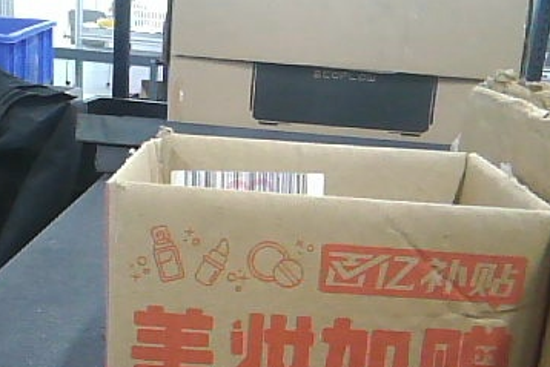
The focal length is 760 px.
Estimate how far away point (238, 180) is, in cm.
41.8
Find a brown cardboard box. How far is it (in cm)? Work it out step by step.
Location: (288, 48)
Opposite edges: (171, 40), (519, 64)
Size in pixels = sqrt((519 - 171)^2 + (64 - 40)^2) = 349 px
True size ≈ 50.1 cm
Distance from the camera = focal length * true size / size in pixels = 760 * 50.1 / 349 = 109.1 cm
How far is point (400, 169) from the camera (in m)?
0.452
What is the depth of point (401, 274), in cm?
32.3
